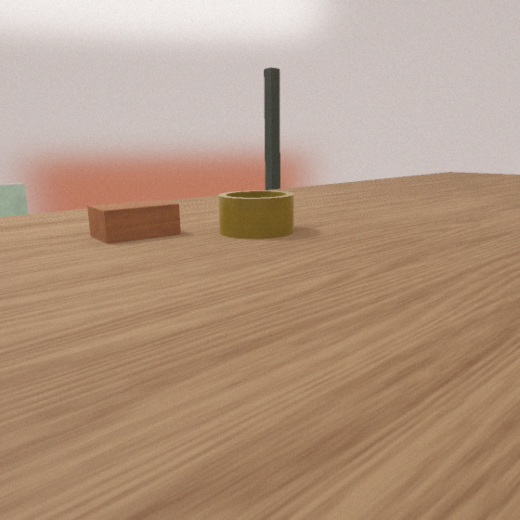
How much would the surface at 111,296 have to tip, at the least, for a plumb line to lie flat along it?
About 90°
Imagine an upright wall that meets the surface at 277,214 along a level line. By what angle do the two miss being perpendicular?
About 90°
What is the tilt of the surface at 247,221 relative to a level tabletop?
About 90°
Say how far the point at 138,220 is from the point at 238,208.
About 0.119 m
